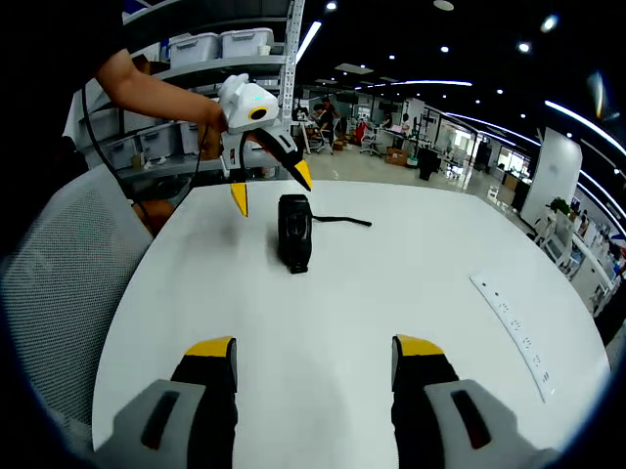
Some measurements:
**Question:** I need to know: is the spot at pixel (343,380) nearer the camera than the tape measure at (294,231) is?
**Answer:** yes

**Question:** Work out which of the spot at pixel (405,237) and the spot at pixel (474,159) is closer to the camera.
**Answer:** the spot at pixel (405,237)

**Question:** Depth reading at the spot at pixel (324,151)?
**Answer:** about 435.4 centimetres

**Question:** Tell me: the spot at pixel (439,320) or the spot at pixel (452,186), which is nearer the camera?
**Answer:** the spot at pixel (439,320)

**Question:** What is the true 3D distance from the tape measure at (294,231) to the spot at pixel (343,380)?
**Answer:** about 18.7 centimetres

**Question:** How far away does the spot at pixel (432,352) sit from the point where this was shot?
**Answer:** about 7.9 centimetres

**Question:** Any idea how far the spot at pixel (474,159) is from the spot at pixel (439,320)?
**Answer:** about 634.7 centimetres

